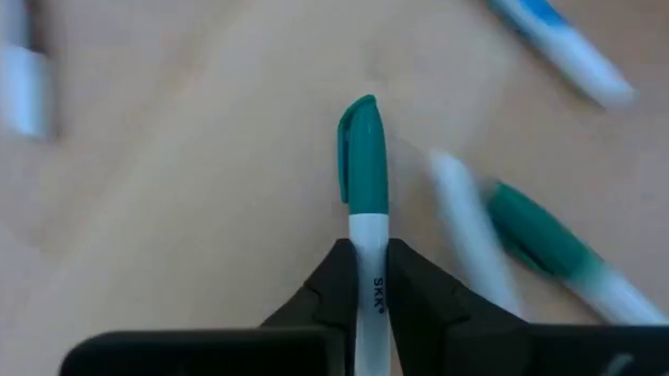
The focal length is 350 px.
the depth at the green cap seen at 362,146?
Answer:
I'd say 101 mm.
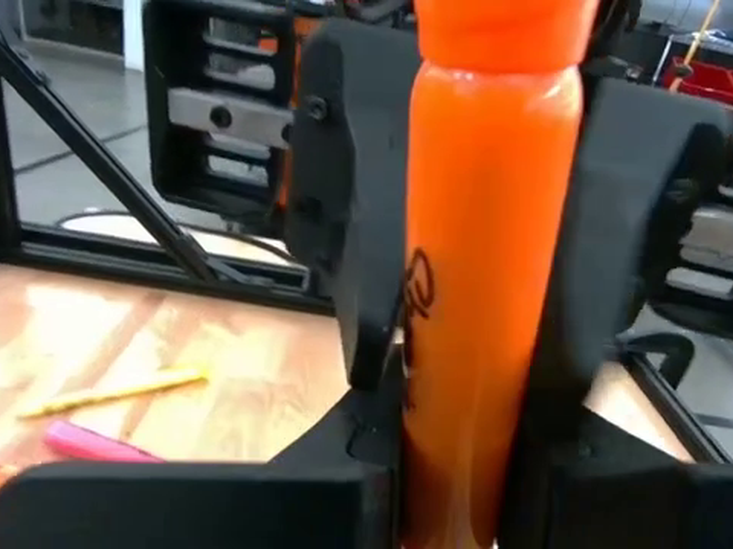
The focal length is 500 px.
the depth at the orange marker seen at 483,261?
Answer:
I'd say 57 mm.
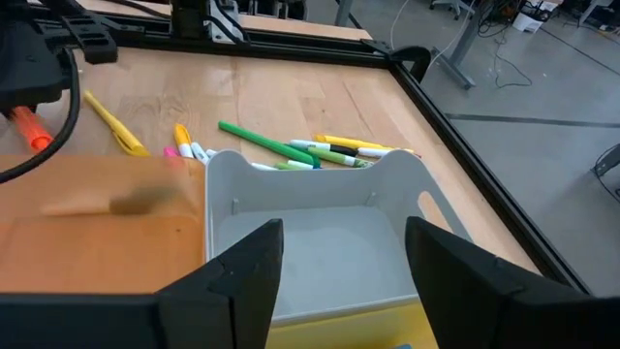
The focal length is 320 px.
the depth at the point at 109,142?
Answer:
I'd say 337 mm.
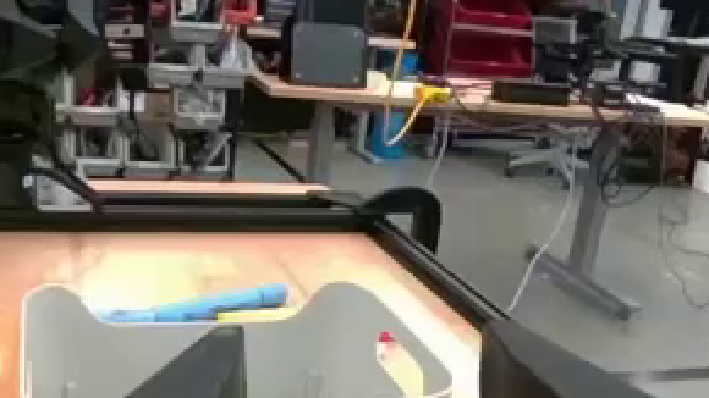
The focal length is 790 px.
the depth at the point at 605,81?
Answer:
I'd say 2961 mm.
